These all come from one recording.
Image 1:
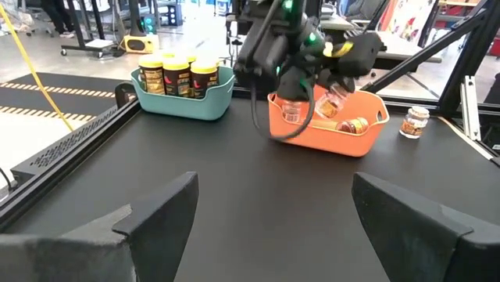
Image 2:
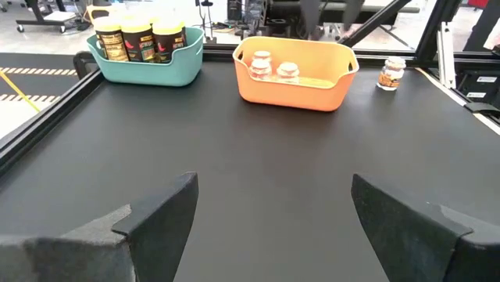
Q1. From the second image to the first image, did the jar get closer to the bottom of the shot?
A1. yes

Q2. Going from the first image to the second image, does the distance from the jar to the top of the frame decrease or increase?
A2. decrease

